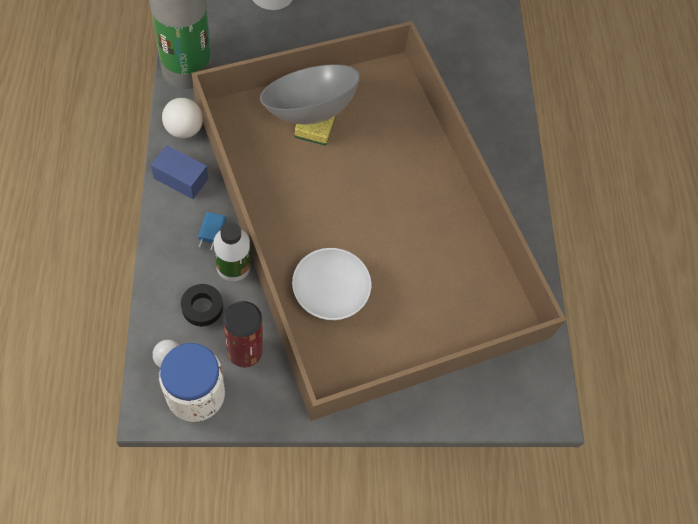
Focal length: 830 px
Given the ball at x=182, y=118 and the can at x=243, y=334, return the one closer to the camera.
[1] the can [2] the ball
Answer:
1
how far away is the block at x=180, y=172 from the camera in this shot
[1] 1.32 metres [2] 0.81 metres [3] 2.16 metres
Answer:
1
Estimate the distance from the camera to point x=167, y=321.
[1] 1.25 metres [2] 0.68 metres
Answer:
1
